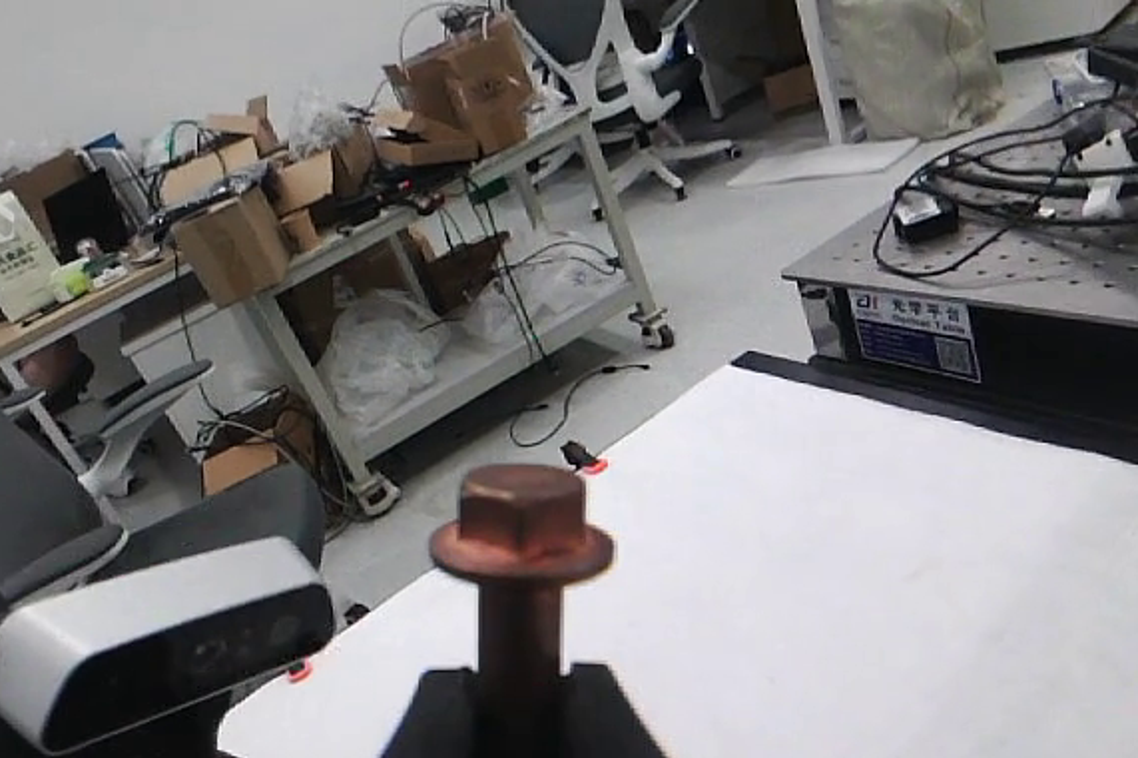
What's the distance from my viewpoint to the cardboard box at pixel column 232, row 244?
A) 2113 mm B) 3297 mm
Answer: A)
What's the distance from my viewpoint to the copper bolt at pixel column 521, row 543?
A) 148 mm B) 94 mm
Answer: B)
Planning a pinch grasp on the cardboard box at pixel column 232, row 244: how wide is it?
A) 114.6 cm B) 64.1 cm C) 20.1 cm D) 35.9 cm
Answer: C)
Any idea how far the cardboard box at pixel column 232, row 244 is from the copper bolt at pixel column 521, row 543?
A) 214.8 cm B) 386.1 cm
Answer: A)
